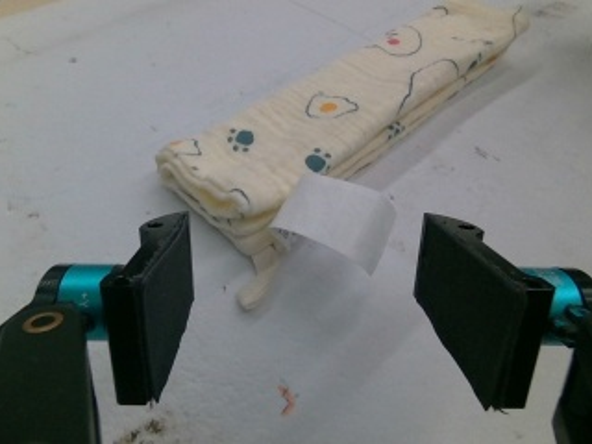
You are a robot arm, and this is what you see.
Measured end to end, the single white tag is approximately 4 cm.
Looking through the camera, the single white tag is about 16 cm away.
